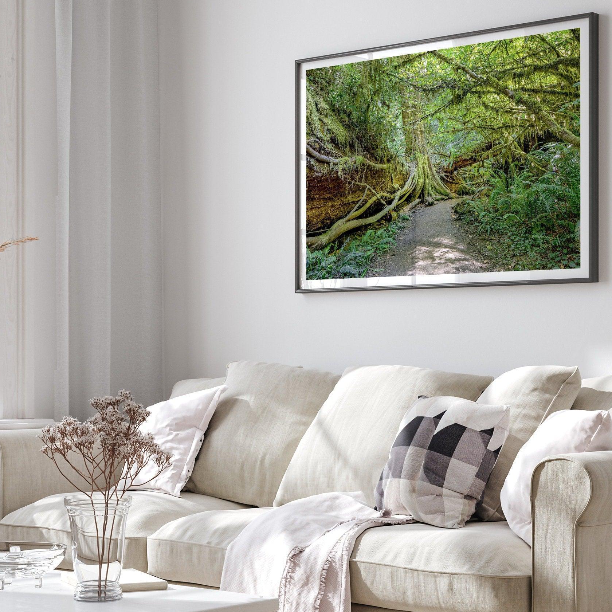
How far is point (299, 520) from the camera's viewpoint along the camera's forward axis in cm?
286

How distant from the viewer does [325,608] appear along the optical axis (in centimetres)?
261

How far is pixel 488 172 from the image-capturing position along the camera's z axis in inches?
144

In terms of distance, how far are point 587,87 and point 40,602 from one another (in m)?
2.42

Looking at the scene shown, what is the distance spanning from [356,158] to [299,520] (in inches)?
65.2

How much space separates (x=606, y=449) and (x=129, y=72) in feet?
9.33

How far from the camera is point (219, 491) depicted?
3591 millimetres

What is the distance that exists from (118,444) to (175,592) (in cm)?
35

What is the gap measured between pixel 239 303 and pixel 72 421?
227 cm

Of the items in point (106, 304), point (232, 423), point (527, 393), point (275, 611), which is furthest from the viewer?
point (106, 304)

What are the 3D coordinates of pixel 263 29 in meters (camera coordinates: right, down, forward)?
(-0.18, -1.15, 4.34)

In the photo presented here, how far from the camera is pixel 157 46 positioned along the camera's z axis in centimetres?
469

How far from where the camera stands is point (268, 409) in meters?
3.67

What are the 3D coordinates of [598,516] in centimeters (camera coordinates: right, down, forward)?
(67, 48, 235)

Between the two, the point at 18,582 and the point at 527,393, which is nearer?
the point at 18,582

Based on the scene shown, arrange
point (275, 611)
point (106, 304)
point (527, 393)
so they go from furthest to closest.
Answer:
point (106, 304) → point (527, 393) → point (275, 611)

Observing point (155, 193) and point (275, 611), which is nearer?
point (275, 611)

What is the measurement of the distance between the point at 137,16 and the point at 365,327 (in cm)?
176

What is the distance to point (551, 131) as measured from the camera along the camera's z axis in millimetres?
3523

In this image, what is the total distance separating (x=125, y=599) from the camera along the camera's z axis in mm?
2069

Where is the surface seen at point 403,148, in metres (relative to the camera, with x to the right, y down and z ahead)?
(0.37, -0.59, 3.89)

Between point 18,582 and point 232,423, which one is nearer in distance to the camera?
point 18,582

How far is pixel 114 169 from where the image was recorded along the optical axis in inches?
178
